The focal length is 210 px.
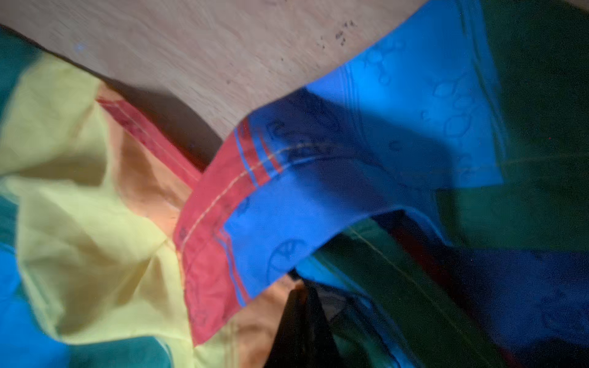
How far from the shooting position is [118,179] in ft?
0.378

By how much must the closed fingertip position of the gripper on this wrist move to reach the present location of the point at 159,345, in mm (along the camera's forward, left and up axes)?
(19, 75, -34)

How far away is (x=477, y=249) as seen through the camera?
0.282 ft

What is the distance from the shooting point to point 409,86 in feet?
0.310

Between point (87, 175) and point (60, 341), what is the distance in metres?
0.086

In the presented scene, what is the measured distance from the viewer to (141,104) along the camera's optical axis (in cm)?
13.0

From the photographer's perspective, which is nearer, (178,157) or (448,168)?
(448,168)

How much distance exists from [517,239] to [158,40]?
20.7 cm

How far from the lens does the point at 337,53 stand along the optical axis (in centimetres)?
11.6

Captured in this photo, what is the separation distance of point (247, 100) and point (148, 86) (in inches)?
2.57

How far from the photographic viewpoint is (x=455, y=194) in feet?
0.295

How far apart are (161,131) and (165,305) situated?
9.1 centimetres

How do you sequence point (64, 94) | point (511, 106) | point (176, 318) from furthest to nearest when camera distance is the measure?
point (64, 94) > point (176, 318) > point (511, 106)

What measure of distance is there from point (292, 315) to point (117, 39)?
185 mm

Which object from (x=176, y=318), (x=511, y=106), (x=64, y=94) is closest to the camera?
(x=511, y=106)

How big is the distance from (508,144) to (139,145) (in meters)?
0.179

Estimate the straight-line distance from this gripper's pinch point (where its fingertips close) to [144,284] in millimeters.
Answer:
87

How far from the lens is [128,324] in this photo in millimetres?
112

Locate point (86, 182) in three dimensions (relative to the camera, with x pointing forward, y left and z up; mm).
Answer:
(122, 122, 1)

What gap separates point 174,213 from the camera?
113 millimetres

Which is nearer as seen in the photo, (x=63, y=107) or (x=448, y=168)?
(x=448, y=168)

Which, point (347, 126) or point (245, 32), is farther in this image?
point (245, 32)

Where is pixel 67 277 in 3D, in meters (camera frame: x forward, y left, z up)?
(0.116, 0.127, -0.050)

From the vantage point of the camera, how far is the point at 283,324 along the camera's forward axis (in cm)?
7.4

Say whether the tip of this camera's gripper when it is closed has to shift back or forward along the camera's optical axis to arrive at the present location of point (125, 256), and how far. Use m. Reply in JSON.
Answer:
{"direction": "forward", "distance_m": 0.027}

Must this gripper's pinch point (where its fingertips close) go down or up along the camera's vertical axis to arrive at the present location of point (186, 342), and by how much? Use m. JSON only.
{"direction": "down", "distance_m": 0.029}

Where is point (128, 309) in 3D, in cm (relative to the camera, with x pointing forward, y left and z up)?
(11.3, 9.0, -6.5)
